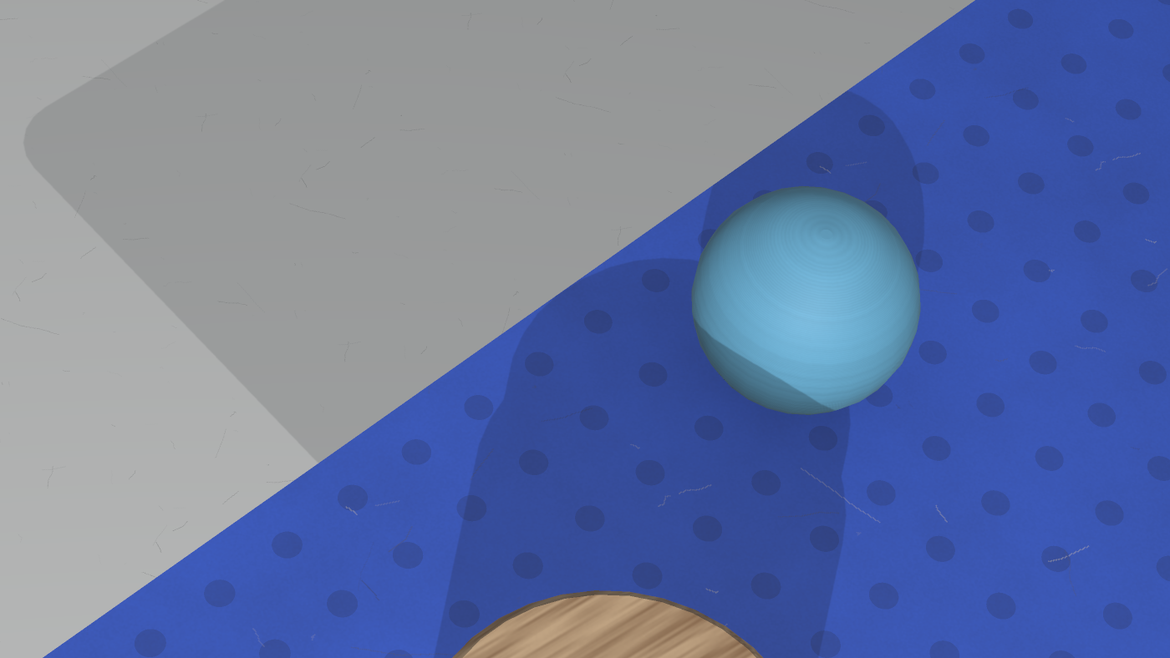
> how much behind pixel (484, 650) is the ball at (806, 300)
About 13.5 cm further away.
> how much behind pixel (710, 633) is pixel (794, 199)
About 14.2 cm further away.
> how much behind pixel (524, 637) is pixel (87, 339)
About 97.0 cm further away.
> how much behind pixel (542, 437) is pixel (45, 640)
About 70.5 cm further away.
